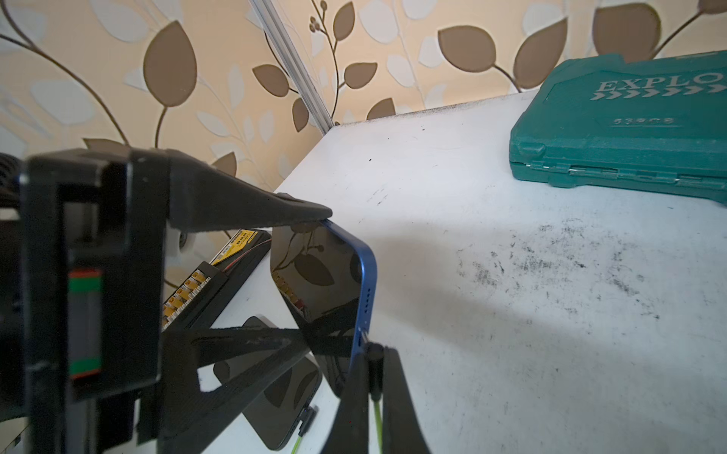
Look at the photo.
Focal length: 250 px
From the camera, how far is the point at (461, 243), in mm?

294mm

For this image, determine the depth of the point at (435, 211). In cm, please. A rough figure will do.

34cm

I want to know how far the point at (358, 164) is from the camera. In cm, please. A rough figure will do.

53cm

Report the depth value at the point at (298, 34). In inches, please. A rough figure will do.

23in

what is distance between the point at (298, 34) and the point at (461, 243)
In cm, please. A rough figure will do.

58cm

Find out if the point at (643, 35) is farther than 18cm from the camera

yes

